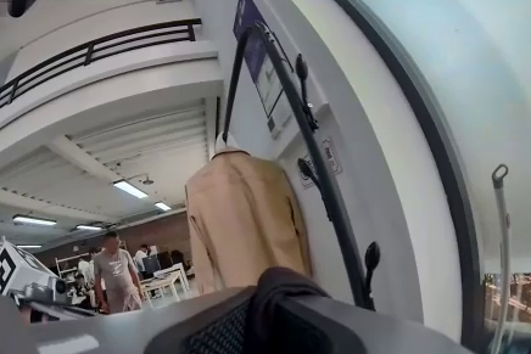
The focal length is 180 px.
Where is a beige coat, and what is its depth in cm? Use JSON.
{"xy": [241, 215], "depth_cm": 84.9}
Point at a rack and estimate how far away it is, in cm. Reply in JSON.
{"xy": [306, 130], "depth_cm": 27.4}
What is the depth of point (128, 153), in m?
2.519
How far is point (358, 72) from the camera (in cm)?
41.5
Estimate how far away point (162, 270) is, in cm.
427.8
